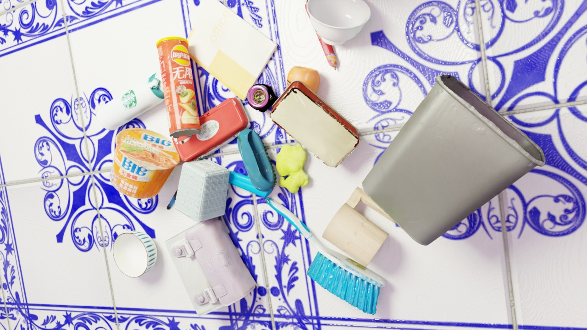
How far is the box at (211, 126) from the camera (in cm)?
96.5
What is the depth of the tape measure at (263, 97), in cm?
90.0
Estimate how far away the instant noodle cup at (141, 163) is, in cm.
99.3
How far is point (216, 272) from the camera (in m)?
0.926
